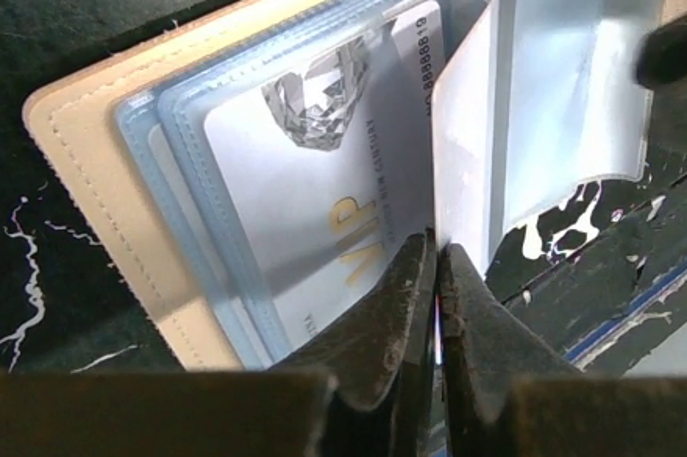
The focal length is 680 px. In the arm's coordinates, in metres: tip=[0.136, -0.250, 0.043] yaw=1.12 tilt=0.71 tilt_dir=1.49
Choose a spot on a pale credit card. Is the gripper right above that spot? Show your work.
Pale credit card: pixel (317, 136)
Spot straight below the gripper: (385, 201)
Gap right in the image: about -0.015 m
Gap up in the image: about 0.025 m
Image right, in the arm's axes = (cos(yaw), sin(yaw)) = (cos(1.12), sin(1.12)) = (0.436, 0.900)
Image up, in the arm's axes = (-sin(yaw), cos(yaw)) = (-0.900, 0.436)
Move = gap right * image right + gap up * image up = -0.015 * (0.436, 0.900) + 0.025 * (-0.900, 0.436) = (-0.029, -0.003) m
Target = tip + move = (0.136, -0.250) + (-0.029, -0.003) = (0.107, -0.253) m
Length of the move = sqrt((-0.029)^2 + (-0.003)^2) = 0.029 m
Lined up (within 0.02 m)? 0.029 >= 0.02, so no
